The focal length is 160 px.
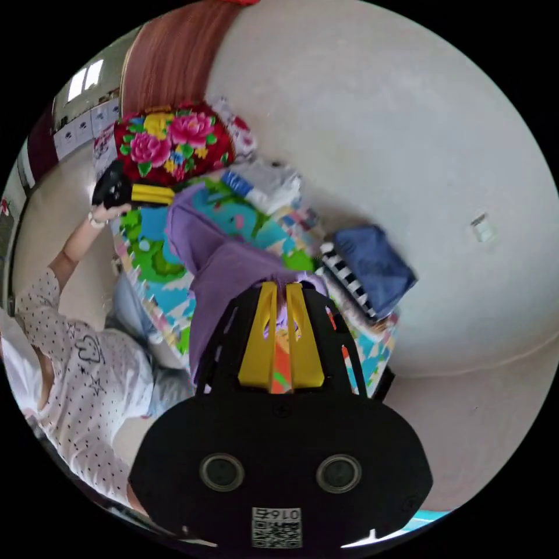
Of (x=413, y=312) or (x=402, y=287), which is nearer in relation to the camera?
(x=402, y=287)

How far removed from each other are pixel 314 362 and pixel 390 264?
32.99 inches

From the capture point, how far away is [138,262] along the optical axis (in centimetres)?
55.0

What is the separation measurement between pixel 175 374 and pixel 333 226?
1.25m

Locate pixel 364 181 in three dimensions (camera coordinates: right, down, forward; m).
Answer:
(0.448, -0.554, 0.720)

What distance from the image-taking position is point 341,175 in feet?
2.55

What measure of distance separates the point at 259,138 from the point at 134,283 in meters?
1.20

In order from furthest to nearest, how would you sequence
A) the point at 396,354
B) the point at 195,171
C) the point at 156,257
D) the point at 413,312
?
1. the point at 396,354
2. the point at 413,312
3. the point at 195,171
4. the point at 156,257

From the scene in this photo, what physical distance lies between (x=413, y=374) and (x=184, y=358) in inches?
80.35

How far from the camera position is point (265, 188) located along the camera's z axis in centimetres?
81.8

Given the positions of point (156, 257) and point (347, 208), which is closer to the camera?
point (156, 257)

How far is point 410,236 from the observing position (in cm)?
71.9

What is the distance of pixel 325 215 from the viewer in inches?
40.10

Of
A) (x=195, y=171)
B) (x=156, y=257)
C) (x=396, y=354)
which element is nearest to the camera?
(x=156, y=257)

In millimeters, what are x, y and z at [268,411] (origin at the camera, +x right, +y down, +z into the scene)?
(-4, 42, 44)

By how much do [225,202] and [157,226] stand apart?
0.39m

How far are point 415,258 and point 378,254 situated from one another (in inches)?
11.99

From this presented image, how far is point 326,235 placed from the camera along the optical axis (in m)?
1.01

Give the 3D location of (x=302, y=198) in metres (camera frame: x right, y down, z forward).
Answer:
(0.147, -0.597, 1.049)

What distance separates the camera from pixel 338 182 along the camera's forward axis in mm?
820

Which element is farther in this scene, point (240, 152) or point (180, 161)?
point (240, 152)

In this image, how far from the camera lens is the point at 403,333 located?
3.608ft

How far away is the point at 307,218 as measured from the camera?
1037mm
